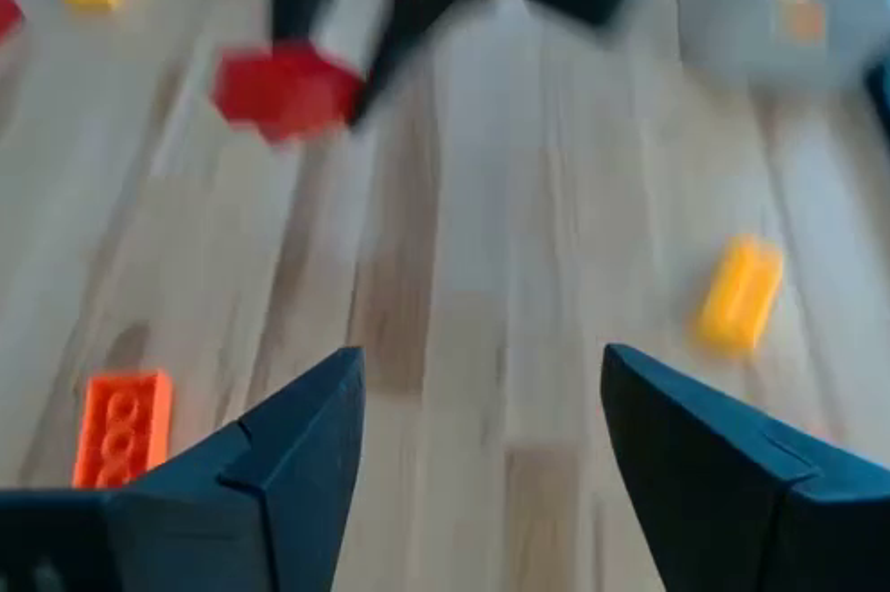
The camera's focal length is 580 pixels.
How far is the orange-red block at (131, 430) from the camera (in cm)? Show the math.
Actual size ≈ 3.6 cm
Edges: (82, 425), (167, 434)
Size in pixels = √((167 - 82)² + (434 - 425)²) = 85 px
Depth = focal length × actual size / size in pixels = 580 × 3.6 / 85 = 24.6 cm
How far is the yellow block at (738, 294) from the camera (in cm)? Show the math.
Actual size ≈ 3.4 cm
Edges: (712, 283), (770, 307)
Size in pixels = √((770 - 712)² + (307 - 283)²) = 63 px
Depth = focal length × actual size / size in pixels = 580 × 3.4 / 63 = 31.3 cm
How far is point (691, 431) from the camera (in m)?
0.074
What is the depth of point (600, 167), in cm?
38.0
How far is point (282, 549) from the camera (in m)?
0.066
